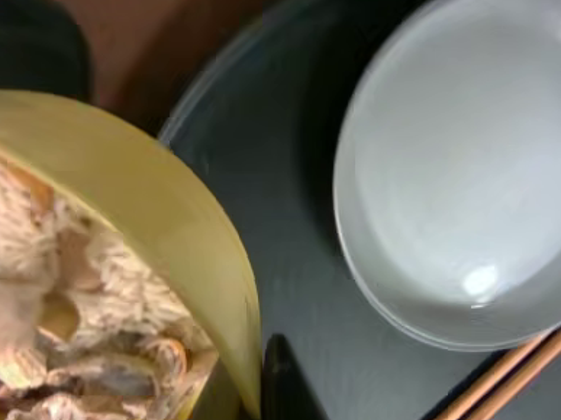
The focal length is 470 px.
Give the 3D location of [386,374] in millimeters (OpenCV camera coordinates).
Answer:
(59, 91, 267)

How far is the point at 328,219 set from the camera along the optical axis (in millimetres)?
238

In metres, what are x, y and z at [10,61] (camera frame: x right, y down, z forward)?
(-0.113, -0.062, 0.190)

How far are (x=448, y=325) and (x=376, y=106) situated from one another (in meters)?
0.128

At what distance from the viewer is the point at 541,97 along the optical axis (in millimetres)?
244

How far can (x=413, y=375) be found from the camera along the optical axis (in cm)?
27.1

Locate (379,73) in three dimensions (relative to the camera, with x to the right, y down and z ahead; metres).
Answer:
(0.046, -0.064, 0.219)

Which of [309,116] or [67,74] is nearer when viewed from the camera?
[67,74]

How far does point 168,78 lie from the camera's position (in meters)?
0.208

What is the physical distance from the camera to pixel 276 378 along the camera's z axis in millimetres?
74

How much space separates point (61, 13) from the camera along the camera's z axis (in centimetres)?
18.1

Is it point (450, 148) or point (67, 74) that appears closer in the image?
point (67, 74)

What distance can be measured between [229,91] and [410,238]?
0.119 metres

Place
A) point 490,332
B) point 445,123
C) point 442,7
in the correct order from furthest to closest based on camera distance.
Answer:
point 490,332
point 445,123
point 442,7

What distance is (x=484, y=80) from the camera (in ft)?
0.772

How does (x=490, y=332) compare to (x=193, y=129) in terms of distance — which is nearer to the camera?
(x=193, y=129)

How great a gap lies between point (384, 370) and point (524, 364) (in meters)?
0.086

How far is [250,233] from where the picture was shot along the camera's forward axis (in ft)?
0.755

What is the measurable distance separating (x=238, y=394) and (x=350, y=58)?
0.604ft

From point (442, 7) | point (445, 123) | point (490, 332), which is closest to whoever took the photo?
point (442, 7)

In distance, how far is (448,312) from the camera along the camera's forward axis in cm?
26.3

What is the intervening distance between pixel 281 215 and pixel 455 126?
98mm

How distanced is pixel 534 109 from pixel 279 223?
145 millimetres
